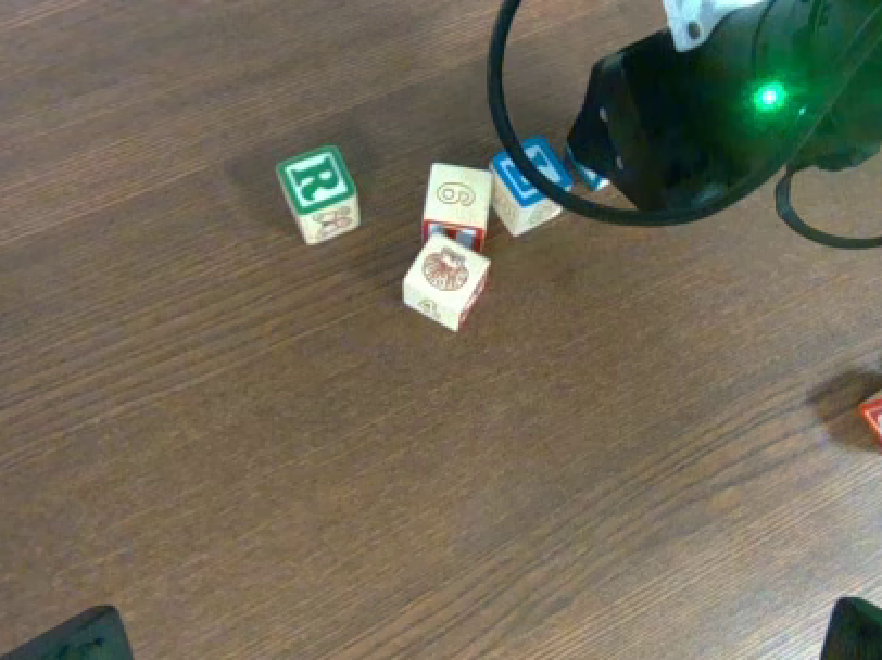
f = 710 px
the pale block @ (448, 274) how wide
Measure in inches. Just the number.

1.3

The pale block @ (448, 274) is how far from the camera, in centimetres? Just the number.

32.3

